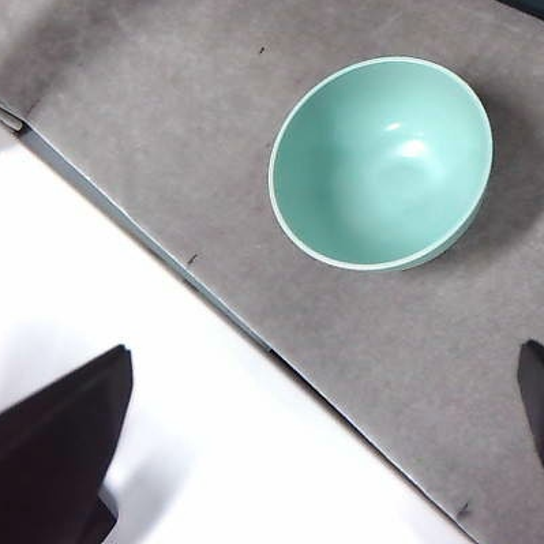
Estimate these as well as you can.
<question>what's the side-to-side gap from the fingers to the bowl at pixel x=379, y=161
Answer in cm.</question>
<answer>right 3.2</answer>
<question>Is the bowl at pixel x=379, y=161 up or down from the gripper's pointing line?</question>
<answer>down</answer>
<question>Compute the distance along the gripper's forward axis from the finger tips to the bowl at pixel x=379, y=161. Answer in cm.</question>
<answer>25.2</answer>
